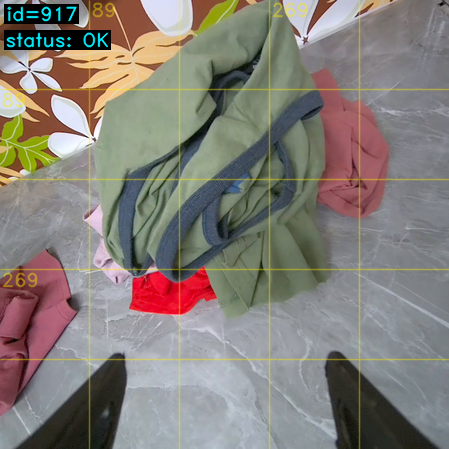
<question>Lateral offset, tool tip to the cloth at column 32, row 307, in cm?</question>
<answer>29.1 left</answer>
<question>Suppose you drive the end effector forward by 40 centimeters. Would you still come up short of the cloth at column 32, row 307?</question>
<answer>No.</answer>
